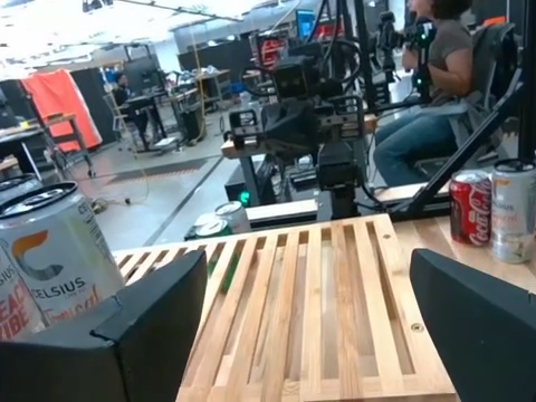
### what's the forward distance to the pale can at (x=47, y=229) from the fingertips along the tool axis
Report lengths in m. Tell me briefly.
0.113 m.

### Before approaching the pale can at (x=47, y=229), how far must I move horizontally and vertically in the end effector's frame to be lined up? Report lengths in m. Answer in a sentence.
It's 0.158 m to the left and 0.038 m down in the gripper's frame.

